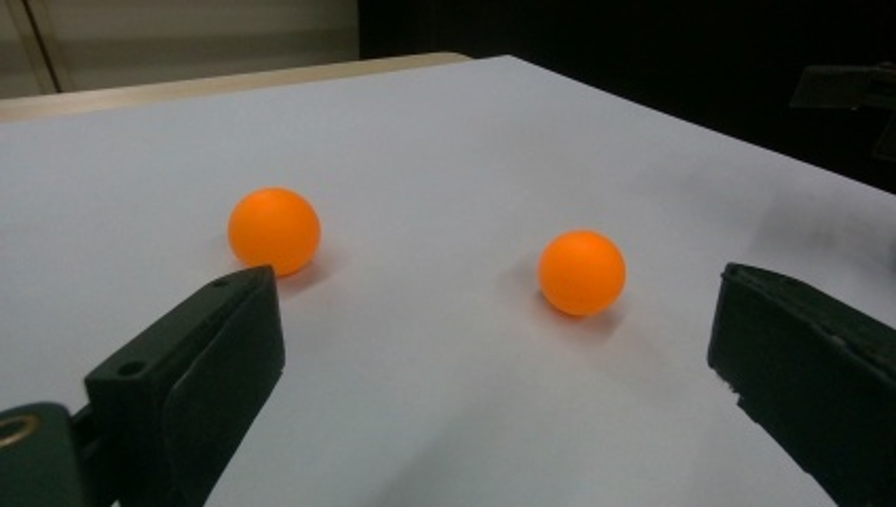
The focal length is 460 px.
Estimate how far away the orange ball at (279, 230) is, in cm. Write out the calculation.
Physical size ≈ 3.8 cm
Opposite edges: (231, 214), (317, 244)
Size in pixels = √((317 − 231)² + (244 − 214)²) = 91 px
Distance from the camera = focal length × physical size ÷ size in pixels = 460 × 3.8 ÷ 91 = 19.2 cm
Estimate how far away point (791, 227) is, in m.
0.328
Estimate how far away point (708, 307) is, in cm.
24.0
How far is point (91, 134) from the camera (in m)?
0.285
